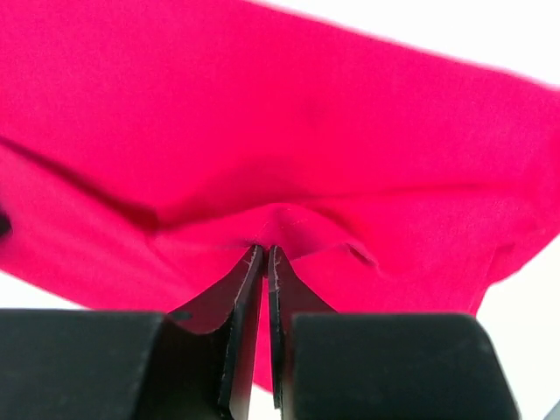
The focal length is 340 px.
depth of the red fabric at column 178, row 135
From where the picture was taken, the red fabric is about 206 mm away.
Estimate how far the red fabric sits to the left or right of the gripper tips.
To line the gripper up with the red fabric, it needs to move 56 mm left.
